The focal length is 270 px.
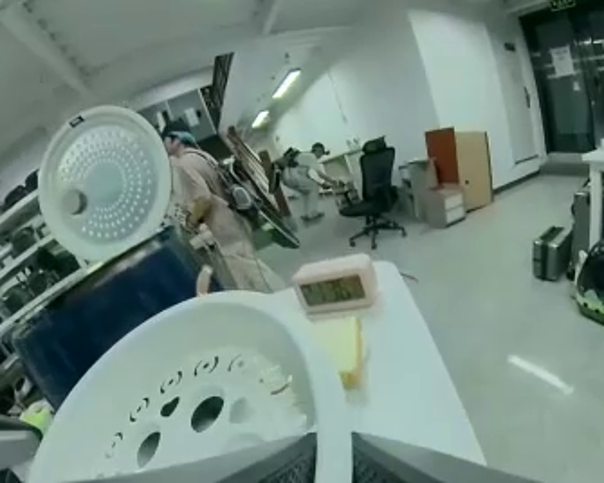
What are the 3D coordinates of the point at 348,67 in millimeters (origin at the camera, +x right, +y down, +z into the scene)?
(617, -2576, 3789)

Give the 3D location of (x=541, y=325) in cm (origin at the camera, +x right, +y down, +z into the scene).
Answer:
(118.4, 36.3, 100.1)

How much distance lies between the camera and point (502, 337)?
105.2 centimetres

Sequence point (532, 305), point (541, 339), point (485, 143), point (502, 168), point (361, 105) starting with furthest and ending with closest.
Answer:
point (361, 105) → point (502, 168) → point (485, 143) → point (532, 305) → point (541, 339)

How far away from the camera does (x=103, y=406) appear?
0.144 meters

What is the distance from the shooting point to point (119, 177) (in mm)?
453

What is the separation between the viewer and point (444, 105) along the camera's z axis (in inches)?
109.70

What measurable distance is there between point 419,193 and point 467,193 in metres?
0.567

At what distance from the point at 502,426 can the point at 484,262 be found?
4.517 feet

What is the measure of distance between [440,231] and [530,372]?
197.7cm

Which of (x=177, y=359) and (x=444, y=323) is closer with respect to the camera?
(x=177, y=359)

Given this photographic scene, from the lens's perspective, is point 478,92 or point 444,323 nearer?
point 444,323

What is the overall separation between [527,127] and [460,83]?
1.633 meters

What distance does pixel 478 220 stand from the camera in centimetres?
254.0

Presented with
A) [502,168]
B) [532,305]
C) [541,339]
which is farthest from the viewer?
[502,168]

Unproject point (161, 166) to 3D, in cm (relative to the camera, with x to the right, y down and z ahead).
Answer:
(-23.9, -13.3, 45.5)

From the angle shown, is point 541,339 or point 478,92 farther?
point 478,92

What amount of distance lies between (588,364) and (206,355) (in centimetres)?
139.8

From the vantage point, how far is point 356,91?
12.682ft

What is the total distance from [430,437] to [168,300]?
296 millimetres

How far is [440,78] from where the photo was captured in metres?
2.731

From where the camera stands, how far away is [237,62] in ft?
13.204

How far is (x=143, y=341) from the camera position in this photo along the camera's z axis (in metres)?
0.161
